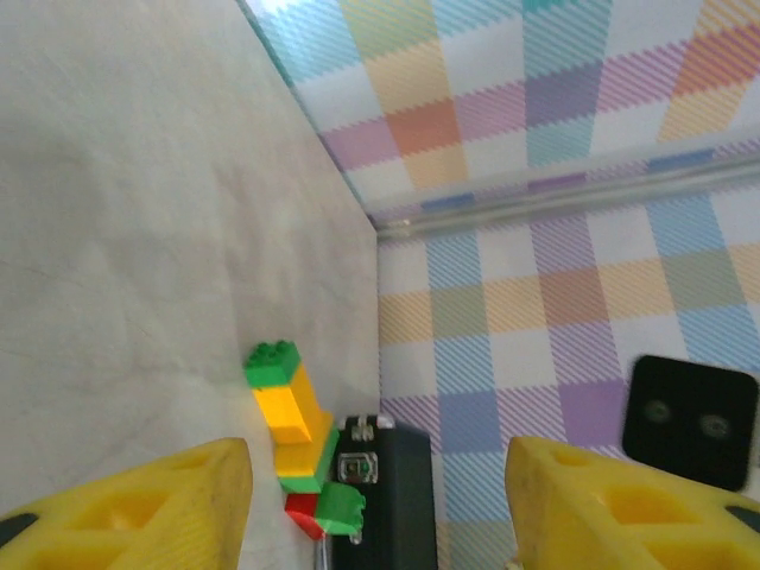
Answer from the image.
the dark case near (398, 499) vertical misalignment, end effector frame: 31.3cm down
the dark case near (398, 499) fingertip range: 40.0cm
